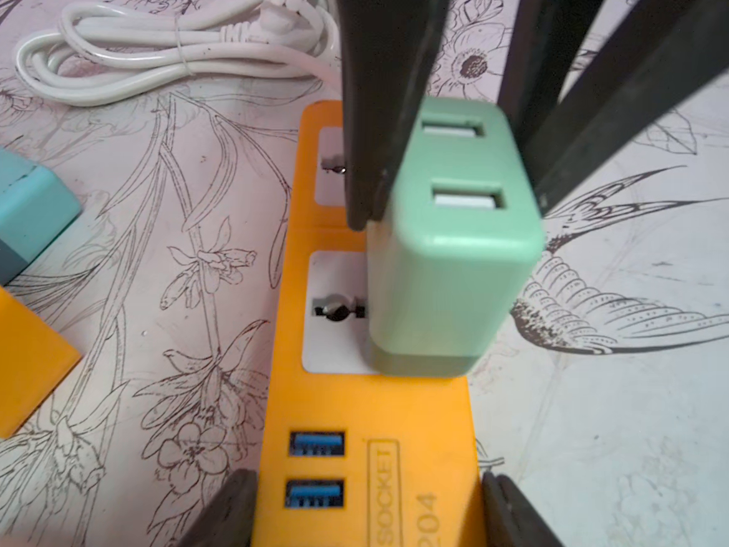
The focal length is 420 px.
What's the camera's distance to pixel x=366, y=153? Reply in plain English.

The camera is 2.6 inches from pixel x=366, y=153.

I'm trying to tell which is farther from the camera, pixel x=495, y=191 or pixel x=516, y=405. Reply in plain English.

Pixel x=516, y=405 is farther.

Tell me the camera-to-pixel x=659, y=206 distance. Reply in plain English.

I'd say 6.8 inches.

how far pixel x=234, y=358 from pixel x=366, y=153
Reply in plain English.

~4.1 inches

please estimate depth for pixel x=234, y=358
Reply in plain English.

5.8 inches, roughly.

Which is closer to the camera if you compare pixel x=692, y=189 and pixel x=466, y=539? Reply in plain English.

I'd say pixel x=466, y=539.

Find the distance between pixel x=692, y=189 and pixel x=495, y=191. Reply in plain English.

The distance is about 6.2 inches.

